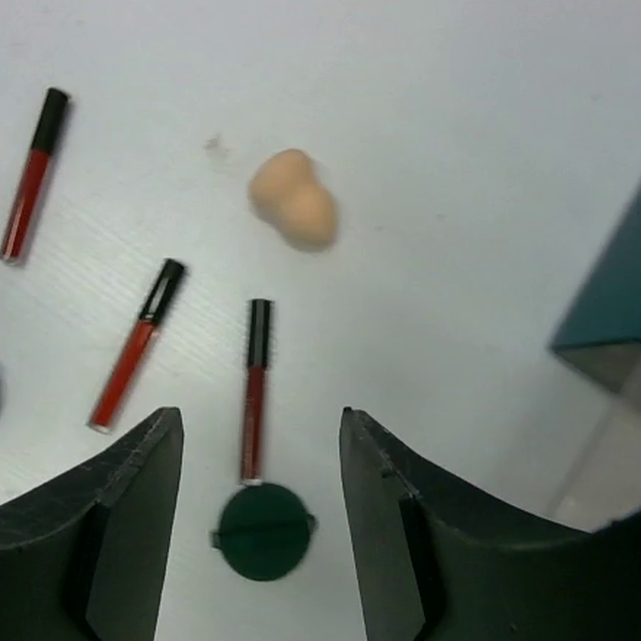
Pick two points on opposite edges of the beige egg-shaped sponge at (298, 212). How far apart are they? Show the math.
Actual size: about 5.7 cm
Edge pixels: (268, 159), (320, 249)
Apparent size = sqrt((320 - 268)^2 + (249 - 159)^2) = 104 px
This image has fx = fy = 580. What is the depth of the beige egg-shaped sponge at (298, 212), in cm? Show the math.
Depth = focal length * actual size / apparent size = 580 * 5.7 / 104 = 31.8 cm
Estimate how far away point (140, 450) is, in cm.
10.9
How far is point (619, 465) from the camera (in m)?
0.34
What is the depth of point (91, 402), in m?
0.32
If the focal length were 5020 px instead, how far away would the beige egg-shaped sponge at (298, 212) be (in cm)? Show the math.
Depth = focal length * actual size / apparent size = 5020 * 5.7 / 104 = 275.1 cm
